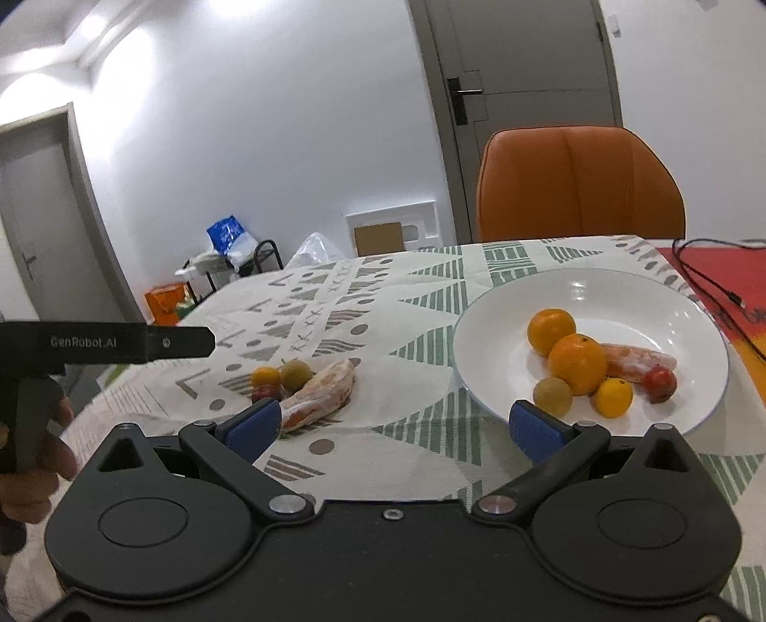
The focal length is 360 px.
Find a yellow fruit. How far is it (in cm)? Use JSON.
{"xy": [613, 397], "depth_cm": 18.3}
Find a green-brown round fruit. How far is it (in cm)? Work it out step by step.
Position in the image: (296, 373)
Opposite edges: (281, 384), (308, 364)
Size in pixels = sqrt((308 - 281)**2 + (384 - 364)**2) = 34 px
True size ~ 2.9 cm
Distance = focal length * true size / size in pixels = 360 * 2.9 / 34 = 30.7 cm
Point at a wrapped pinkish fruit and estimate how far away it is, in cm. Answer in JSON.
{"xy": [322, 393], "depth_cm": 26.0}
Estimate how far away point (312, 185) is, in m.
1.729
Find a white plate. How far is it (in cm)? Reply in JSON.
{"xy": [621, 287], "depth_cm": 26.6}
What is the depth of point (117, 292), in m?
2.156
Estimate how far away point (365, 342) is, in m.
0.333
